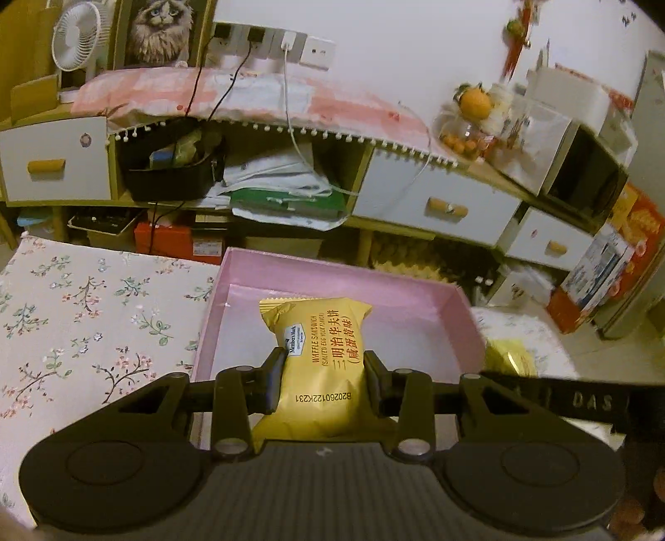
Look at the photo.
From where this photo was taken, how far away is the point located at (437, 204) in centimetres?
70.0 centimeters

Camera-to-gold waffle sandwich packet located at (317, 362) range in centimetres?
12.6 centimeters

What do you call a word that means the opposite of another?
It is called an antonym.

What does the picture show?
A black gripper holds a yellow packet over a pink bin on a floral-covered table, with a cluttered sideboard behind.

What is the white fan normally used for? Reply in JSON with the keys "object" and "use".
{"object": "white fan", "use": "blowing air to cool people or a room"}

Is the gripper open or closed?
The gripper is partly closed, with its jaws around a packet.

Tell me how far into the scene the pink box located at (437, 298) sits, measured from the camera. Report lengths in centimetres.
33.9 centimeters

